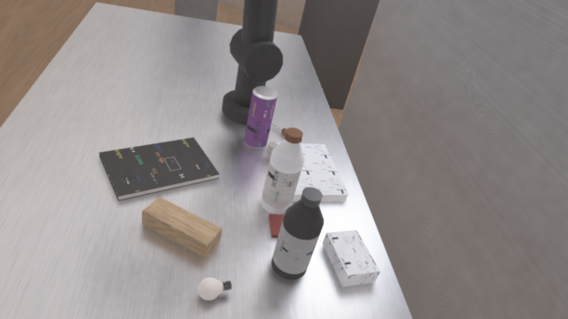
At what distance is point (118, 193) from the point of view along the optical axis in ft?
2.364

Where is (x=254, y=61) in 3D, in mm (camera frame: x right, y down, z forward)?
(-64, -214, 906)

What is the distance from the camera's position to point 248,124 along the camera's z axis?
907 mm

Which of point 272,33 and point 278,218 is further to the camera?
point 272,33

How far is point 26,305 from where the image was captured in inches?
21.44

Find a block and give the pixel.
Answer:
[182, 226]

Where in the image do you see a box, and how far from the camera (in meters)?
(350,257), 0.689 meters

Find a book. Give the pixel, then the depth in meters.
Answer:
(156, 168), 0.795 meters

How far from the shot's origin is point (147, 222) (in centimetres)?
68.2

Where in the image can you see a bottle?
(298, 235)

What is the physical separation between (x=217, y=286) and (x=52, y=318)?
0.213 meters

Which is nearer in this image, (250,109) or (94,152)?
(94,152)

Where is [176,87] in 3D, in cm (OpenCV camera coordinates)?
(-28.0, -18.9, 107.9)

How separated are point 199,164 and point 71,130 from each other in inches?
10.89

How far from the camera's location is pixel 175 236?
2.191 feet

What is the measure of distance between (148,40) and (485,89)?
3.128 ft

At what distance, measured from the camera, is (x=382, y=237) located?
1.367 meters

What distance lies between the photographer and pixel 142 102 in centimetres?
98.9

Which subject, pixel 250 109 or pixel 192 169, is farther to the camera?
pixel 250 109

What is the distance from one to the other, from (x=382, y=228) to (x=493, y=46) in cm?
67.0

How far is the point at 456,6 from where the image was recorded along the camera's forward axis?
3.545 feet
